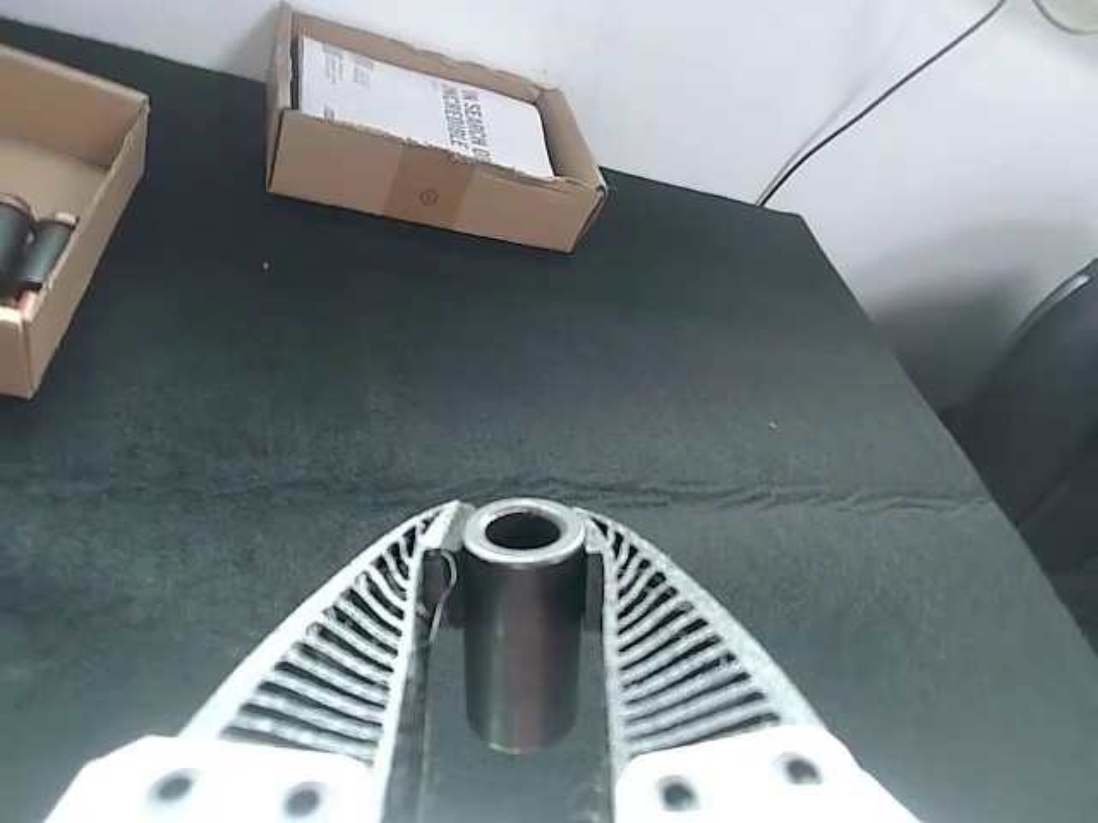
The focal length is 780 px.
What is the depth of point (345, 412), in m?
0.353
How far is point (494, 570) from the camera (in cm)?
11.6
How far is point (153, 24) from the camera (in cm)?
44.5
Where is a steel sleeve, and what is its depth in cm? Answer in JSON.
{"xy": [518, 635], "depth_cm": 12.0}
